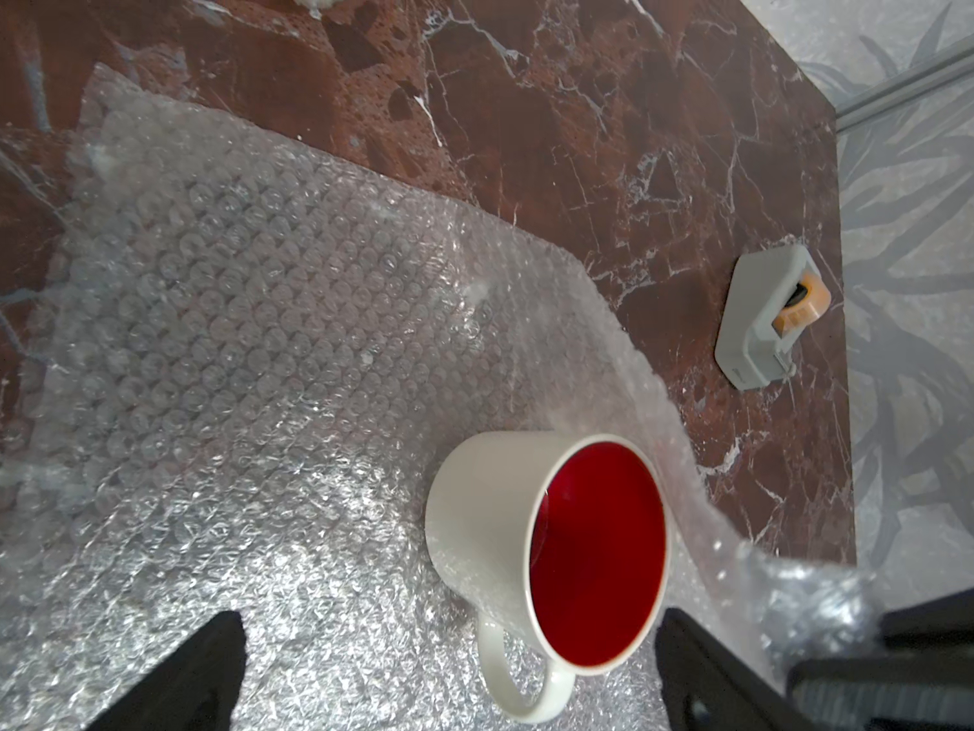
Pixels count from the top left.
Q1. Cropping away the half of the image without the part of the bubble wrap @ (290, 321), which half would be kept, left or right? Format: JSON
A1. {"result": "left"}

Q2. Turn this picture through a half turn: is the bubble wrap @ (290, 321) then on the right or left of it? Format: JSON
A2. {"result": "right"}

